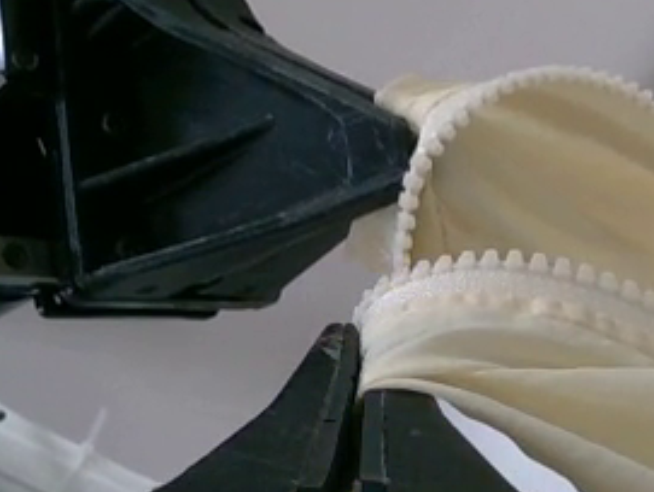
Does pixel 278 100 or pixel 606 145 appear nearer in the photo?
pixel 606 145

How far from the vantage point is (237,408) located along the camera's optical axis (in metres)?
0.851

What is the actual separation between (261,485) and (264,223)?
110 mm

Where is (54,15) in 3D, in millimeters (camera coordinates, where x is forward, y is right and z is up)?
(226, -63, 54)

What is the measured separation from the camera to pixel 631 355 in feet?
0.451

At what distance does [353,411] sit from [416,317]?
2.7 centimetres

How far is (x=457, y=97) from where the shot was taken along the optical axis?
0.530 feet

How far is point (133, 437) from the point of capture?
852 mm

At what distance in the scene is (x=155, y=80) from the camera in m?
0.221

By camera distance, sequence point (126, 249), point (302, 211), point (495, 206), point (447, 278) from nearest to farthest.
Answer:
point (447, 278), point (495, 206), point (302, 211), point (126, 249)

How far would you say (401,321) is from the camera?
0.133 metres

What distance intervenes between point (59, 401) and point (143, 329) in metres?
0.099

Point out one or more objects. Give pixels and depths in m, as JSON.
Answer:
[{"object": "toothed tape", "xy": [553, 295], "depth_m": 0.137}]

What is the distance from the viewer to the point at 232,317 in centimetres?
82.6

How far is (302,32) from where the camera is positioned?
763 millimetres

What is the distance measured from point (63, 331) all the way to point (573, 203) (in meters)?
0.708

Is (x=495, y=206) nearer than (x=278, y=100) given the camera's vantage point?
Yes

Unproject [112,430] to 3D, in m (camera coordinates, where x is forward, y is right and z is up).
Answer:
(0.849, -0.186, -0.161)
